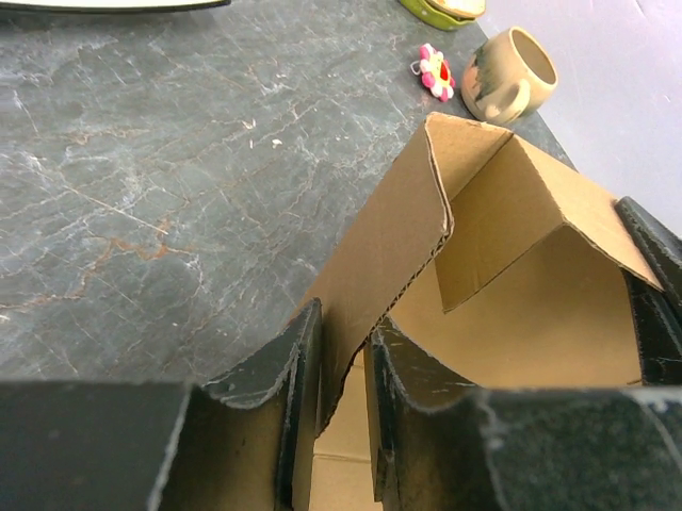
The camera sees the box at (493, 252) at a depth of 17 centimetres.
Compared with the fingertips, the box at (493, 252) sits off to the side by 6 centimetres to the right.
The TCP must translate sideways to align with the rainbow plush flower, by 11 centimetres to the right.
